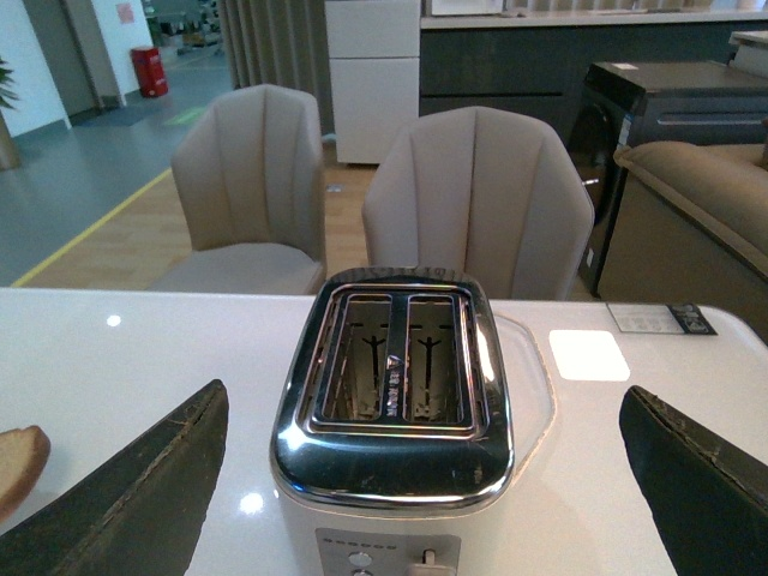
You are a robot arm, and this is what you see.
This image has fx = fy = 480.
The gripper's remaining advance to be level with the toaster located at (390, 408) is 15.8 cm.
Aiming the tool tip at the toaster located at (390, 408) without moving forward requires 0.4 cm left and 15.3 cm down.
